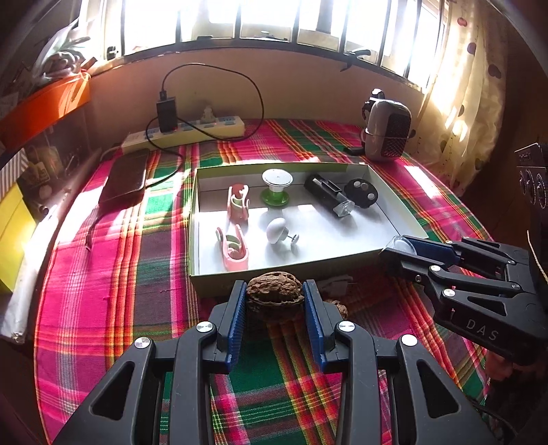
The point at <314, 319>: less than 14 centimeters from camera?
yes
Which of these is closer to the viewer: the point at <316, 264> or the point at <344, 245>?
the point at <316, 264>
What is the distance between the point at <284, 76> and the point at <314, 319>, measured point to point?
54.1 centimeters
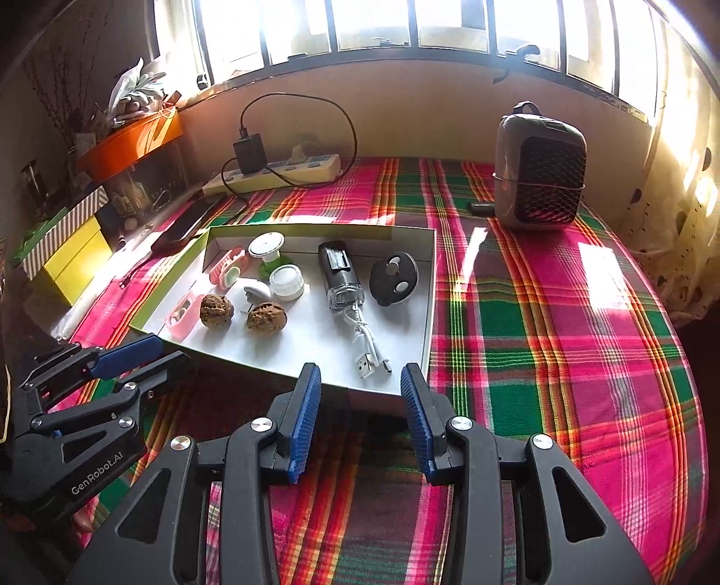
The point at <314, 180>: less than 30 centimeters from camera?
no
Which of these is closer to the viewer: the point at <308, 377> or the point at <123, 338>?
the point at <308, 377>
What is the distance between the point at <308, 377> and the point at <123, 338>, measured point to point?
26.4 centimeters
